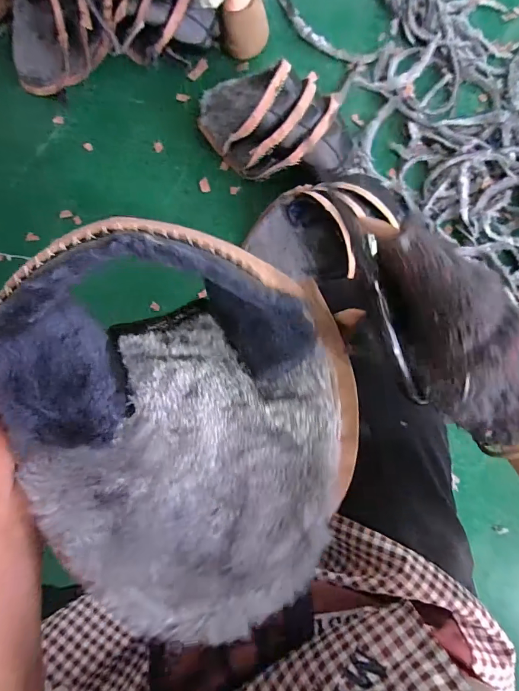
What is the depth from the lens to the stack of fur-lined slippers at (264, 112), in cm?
76.3
